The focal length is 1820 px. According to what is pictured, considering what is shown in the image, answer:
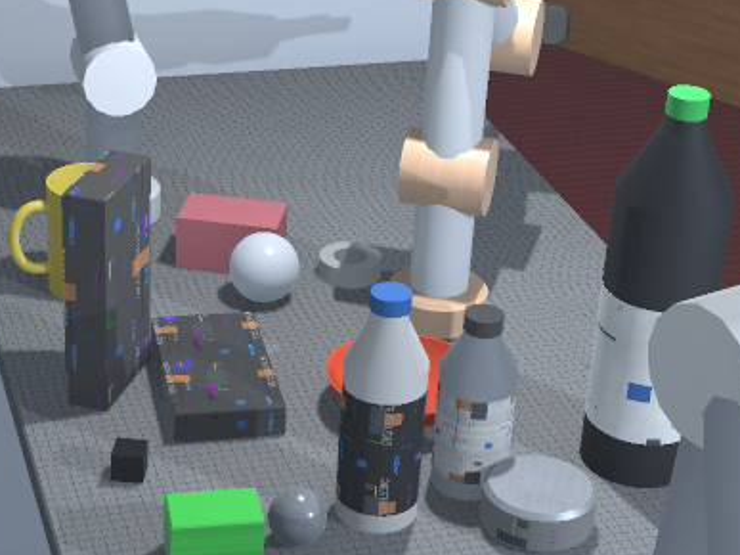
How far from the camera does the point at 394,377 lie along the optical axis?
1.284m

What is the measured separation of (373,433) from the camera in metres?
1.304

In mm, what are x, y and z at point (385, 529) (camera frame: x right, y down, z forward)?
(11, 185, 1343)

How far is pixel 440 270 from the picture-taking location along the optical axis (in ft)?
5.218

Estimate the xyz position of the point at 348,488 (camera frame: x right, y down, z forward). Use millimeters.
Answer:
(-15, 155, 1336)

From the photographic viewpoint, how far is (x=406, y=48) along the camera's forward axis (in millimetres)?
2205

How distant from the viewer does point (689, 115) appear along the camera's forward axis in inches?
51.36

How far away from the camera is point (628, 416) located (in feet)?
4.565

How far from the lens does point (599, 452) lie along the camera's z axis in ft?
4.662

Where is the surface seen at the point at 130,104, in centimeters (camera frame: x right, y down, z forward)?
(-22.3, -16.1, 169.9)

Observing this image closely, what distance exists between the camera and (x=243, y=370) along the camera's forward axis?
4.883 ft

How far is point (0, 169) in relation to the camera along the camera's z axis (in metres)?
1.870
